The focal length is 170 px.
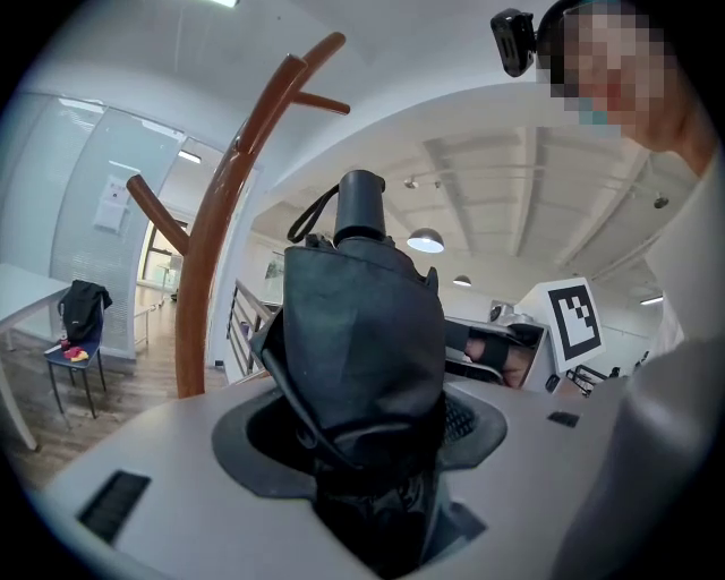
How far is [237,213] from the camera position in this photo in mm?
1665

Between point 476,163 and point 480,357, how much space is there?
342.3 centimetres

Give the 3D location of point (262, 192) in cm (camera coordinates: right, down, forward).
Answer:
(-124.3, -117.8, 178.2)

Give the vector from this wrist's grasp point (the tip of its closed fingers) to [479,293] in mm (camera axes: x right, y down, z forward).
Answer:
(4070, 195, 5174)

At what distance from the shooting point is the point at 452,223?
12.775ft

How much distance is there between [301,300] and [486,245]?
565.5 centimetres

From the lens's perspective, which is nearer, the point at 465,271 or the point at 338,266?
the point at 338,266

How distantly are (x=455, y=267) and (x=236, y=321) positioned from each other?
19.275ft

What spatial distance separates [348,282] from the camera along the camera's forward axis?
0.074m

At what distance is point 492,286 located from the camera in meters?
4.712

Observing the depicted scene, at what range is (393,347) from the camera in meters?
0.072

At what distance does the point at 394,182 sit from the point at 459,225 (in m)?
2.027

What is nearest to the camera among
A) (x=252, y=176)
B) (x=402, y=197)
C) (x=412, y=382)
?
(x=412, y=382)

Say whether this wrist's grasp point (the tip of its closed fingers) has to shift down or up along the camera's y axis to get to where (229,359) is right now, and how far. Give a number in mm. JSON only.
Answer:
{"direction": "down", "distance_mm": 893}

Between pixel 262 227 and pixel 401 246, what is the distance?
4421mm

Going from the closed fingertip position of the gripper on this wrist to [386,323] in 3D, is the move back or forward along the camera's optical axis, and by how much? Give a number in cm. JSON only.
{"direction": "back", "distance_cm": 3.7}

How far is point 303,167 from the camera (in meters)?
1.220

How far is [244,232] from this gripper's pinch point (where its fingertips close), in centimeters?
224.5

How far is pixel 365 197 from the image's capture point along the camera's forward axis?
11.3 cm

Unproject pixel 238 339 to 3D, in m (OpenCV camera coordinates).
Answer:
(-1.525, 0.646, 1.784)

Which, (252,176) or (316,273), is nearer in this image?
(316,273)

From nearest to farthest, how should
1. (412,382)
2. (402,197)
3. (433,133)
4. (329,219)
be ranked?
(412,382), (433,133), (402,197), (329,219)

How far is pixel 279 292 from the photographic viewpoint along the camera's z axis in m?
5.498

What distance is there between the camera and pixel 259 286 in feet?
15.824

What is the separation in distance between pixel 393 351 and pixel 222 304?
234.0cm

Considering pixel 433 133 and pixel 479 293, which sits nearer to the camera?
pixel 433 133

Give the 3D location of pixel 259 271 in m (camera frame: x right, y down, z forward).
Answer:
(-3.112, -0.473, 4.722)
